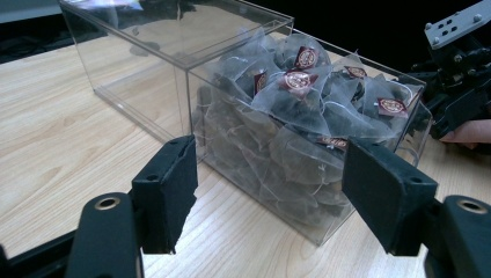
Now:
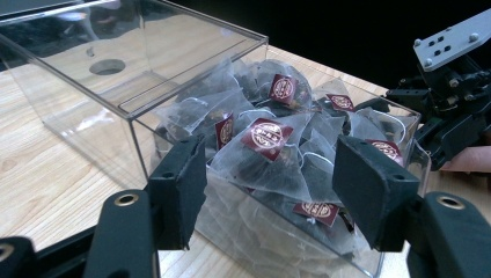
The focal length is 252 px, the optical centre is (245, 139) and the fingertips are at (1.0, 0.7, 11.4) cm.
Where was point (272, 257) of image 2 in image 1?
[295, 189]
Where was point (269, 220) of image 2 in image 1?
[296, 148]
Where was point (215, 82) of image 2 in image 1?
[250, 52]
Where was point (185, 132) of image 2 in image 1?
[229, 82]
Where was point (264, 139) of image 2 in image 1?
[295, 82]
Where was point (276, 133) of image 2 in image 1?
[304, 79]
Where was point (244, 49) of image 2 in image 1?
[274, 26]
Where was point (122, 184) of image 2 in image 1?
[162, 141]
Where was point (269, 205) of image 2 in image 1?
[297, 133]
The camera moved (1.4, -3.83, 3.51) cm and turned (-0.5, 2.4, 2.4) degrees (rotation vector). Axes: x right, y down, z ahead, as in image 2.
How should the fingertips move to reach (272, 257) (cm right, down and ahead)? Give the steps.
Same point in image 1: (295, 189)
Lens distortion: small
With the camera's turn undone = (295, 189) rotated by (0.5, -2.4, -2.4) degrees = (286, 184)
Disparity in y = 184 − 257 = -73 px
Pixels from centre = 184 − 139 = 45 px
Depth = (focal length × move down − pixels from centre × move ahead) / disparity = (252 × (-3.83) − 45 × 3.51) / (-73) = (-965.16 − 157.95) / (-73) = -1123.11 / (-73) = 15.4 cm
Right of the camera = (x − centre x) × depth / focal length = (272 − 245) × 15.4 / 252 = 1.7 cm
Down from the camera = (y − centre y) × depth / focal length = (257 − 139) × 15.4 / 252 = 7.2 cm
From the fingertips = (right, down, depth) − fingertips = (1.7, 7.2, 15.4) − (1.0, 0.7, 11.4) = (0.7, 6.5, 4.0) cm
Between the fingers? no
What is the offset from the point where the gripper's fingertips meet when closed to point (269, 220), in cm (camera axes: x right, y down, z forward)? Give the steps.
Same point in image 1: (296, 148)
Lens distortion: small
With the camera's turn undone = (296, 148) rotated by (0.5, -2.4, -2.4) degrees = (285, 144)
Disparity in y = 144 − 220 = -76 px
Pixels from centre = 144 − 139 = 5 px
Depth = (focal length × move down − pixels from centre × move ahead) / disparity = (252 × (-3.83) − 5 × 3.51) / (-76) = (-965.16 − 17.55) / (-76) = -982.71 / (-76) = 12.9 cm
Right of the camera = (x − centre x) × depth / focal length = (269 − 245) × 12.9 / 252 = 1.2 cm
Down from the camera = (y − centre y) × depth / focal length = (220 − 139) × 12.9 / 252 = 4.1 cm
From the fingertips = (right, down, depth) − fingertips = (1.2, 4.1, 12.9) − (1.0, 0.7, 11.4) = (0.2, 3.4, 1.5) cm
Between the fingers? no
